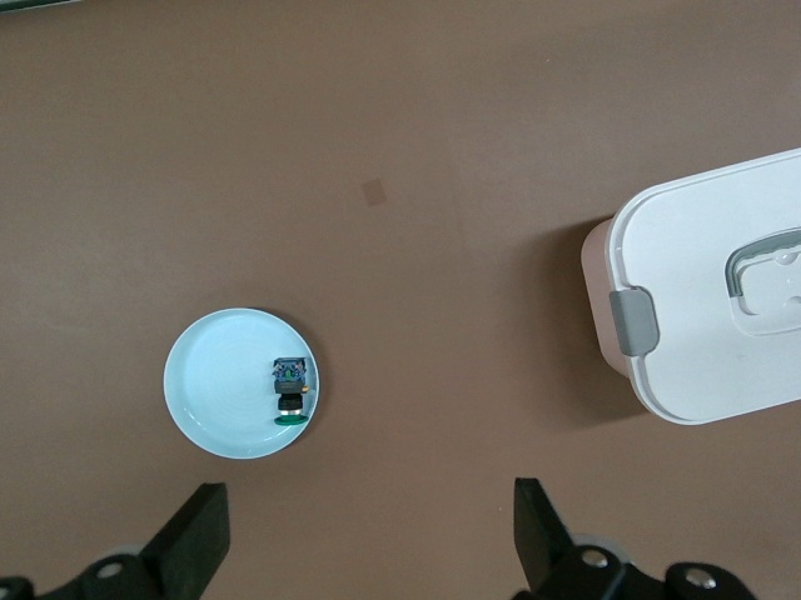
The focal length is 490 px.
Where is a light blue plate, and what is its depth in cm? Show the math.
Position in the image: (220, 396)
Opposite edges: (241, 309), (241, 458)
Size in pixels = 458 - 309 = 149 px
Physical size ≈ 18.1 cm
Distance = focal length × physical size / size in pixels = 490 × 18.1 / 149 = 59.5 cm
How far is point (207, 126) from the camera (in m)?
0.578
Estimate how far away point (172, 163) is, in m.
0.580
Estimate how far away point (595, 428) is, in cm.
62.1
